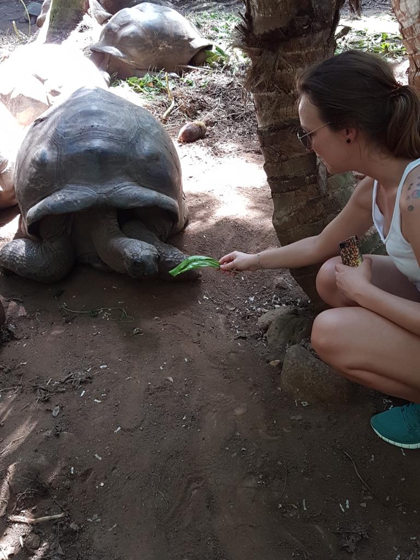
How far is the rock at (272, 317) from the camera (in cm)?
276.2
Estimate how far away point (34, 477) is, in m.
1.960
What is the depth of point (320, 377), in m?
2.180
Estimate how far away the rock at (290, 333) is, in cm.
261.9
